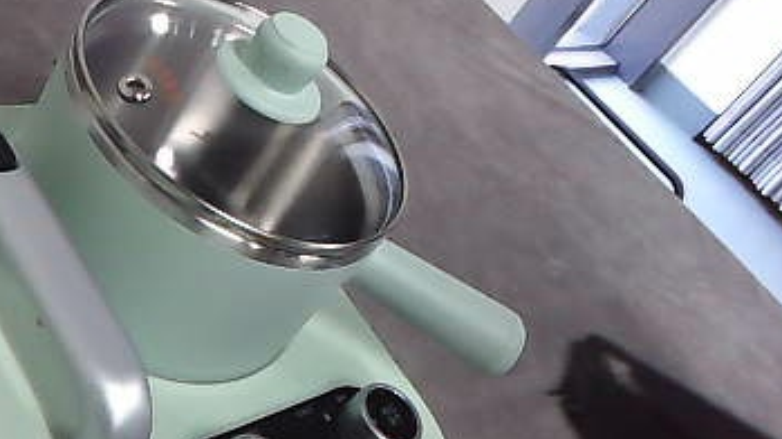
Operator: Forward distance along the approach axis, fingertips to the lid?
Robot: 27.4 cm ahead.
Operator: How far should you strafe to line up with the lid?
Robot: About 1.3 cm to the left, I think.
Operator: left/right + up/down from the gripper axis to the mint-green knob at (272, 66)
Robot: Shift 0.9 cm to the right and 4.7 cm down.
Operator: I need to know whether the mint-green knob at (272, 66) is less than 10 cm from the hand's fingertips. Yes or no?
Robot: no
